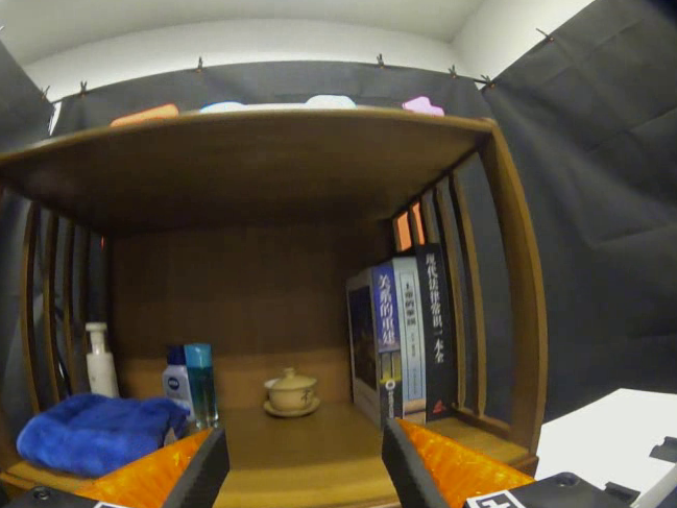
Measured from the camera, the saucer at (293,411) is 45.5 centimeters away.
Measured from the camera, the wooden cabinet at (250,173) is 39.2 centimeters away.
Measured from the camera, the folded blue towel at (97,431) is 23.7 centimeters away.
Measured from the camera, the white pump bottle at (99,361) is 39.0 centimeters away.
